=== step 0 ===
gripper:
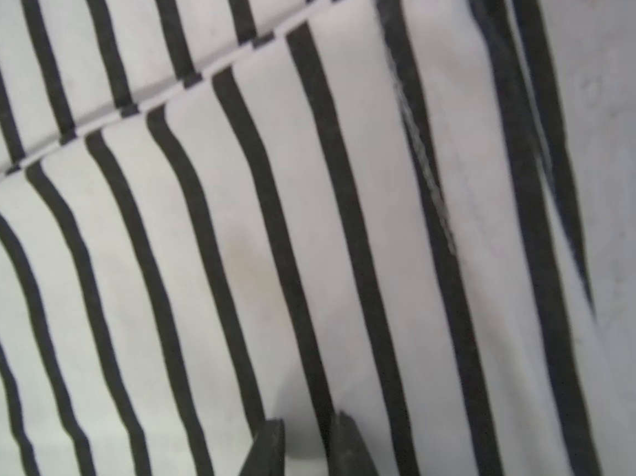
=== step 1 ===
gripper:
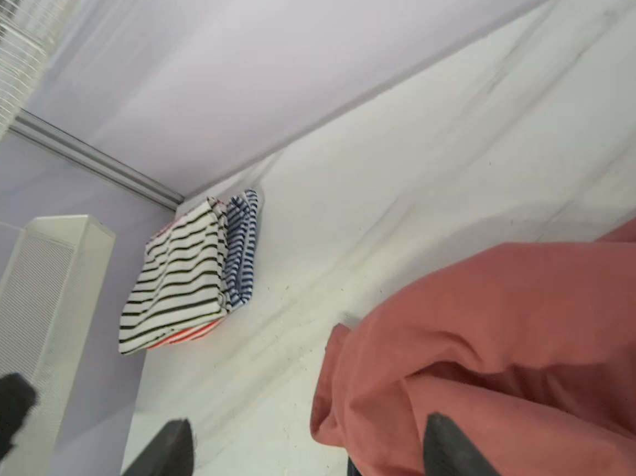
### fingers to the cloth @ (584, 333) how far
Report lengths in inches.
8.8 inches

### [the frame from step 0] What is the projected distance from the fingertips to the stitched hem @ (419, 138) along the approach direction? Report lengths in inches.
0.9 inches

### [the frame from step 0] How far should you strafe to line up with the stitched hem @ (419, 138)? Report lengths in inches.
1.1 inches to the right

